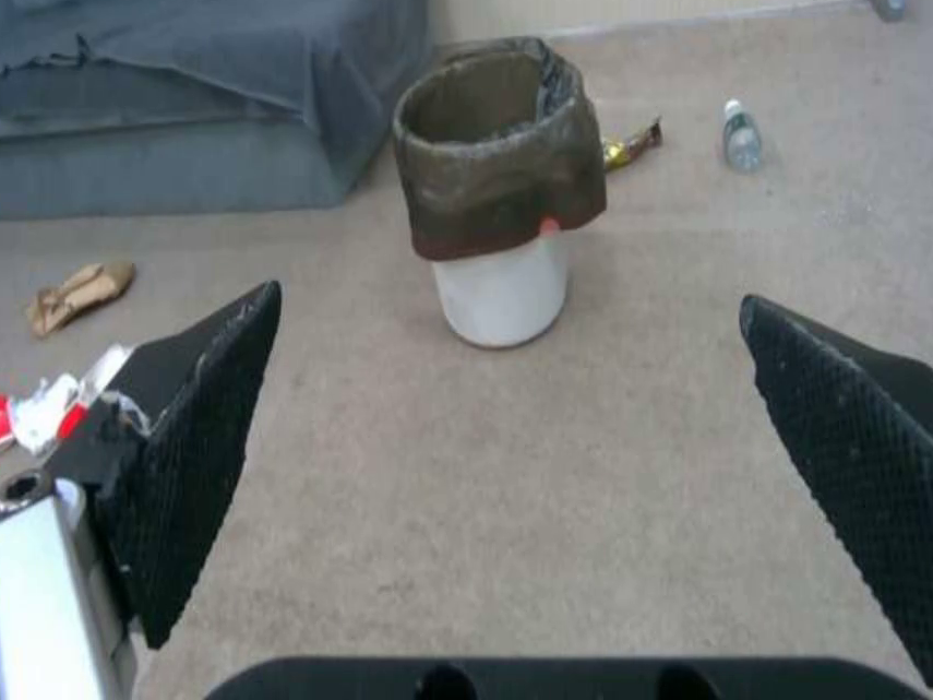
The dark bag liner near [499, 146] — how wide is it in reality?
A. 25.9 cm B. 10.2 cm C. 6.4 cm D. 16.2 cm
A. 25.9 cm
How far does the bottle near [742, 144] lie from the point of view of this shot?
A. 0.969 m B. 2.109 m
A. 0.969 m
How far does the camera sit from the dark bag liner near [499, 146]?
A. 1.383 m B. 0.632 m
B. 0.632 m
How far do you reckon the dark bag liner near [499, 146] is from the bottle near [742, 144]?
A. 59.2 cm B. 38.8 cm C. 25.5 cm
A. 59.2 cm
